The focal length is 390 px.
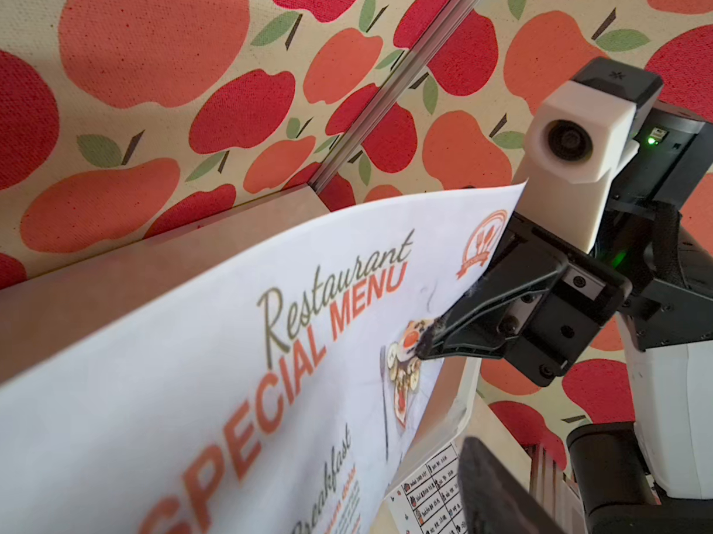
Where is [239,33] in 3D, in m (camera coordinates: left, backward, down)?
(0.122, -0.382, -0.227)

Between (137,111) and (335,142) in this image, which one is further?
(335,142)

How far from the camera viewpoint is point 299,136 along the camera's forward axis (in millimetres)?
686

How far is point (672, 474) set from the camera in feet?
1.132

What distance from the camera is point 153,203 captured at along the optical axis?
0.493 meters

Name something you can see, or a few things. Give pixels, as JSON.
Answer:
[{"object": "menu", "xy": [134, 377]}]

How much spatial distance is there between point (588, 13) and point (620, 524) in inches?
25.93

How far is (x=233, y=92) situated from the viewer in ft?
1.468

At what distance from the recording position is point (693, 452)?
1.071ft

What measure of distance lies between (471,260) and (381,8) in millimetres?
530

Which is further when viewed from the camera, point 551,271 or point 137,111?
point 137,111

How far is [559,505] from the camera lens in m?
0.834

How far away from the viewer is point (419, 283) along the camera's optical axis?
13.2 cm

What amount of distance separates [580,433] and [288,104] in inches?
20.80

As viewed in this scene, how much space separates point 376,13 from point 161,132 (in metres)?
0.352

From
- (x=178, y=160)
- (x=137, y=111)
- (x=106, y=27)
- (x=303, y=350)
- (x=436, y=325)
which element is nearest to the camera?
(x=303, y=350)

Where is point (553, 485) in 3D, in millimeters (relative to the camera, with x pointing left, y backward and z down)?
(-388, -856, 404)

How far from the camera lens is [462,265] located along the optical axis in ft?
0.502
